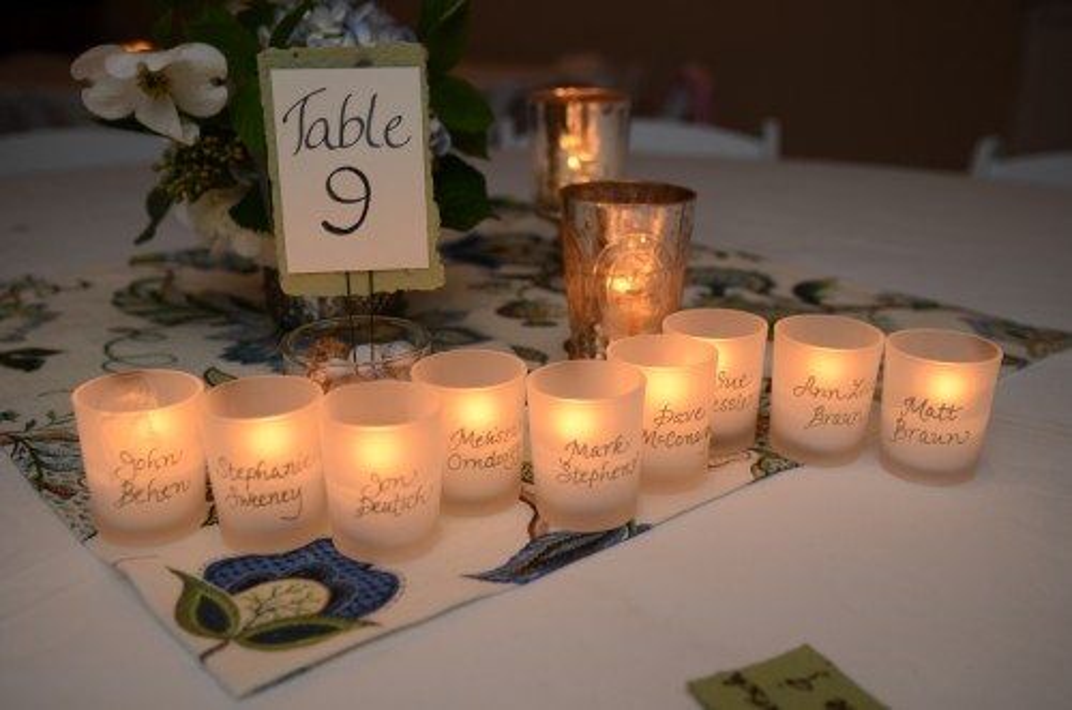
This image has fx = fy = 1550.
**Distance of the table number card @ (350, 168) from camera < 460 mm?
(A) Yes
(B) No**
B

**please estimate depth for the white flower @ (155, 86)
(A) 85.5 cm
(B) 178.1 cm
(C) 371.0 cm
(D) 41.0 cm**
A

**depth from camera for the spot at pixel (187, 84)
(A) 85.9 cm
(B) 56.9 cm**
A

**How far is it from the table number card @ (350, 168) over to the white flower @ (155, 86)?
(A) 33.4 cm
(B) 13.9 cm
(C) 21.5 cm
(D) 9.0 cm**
B

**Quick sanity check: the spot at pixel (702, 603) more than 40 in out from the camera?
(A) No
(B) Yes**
A

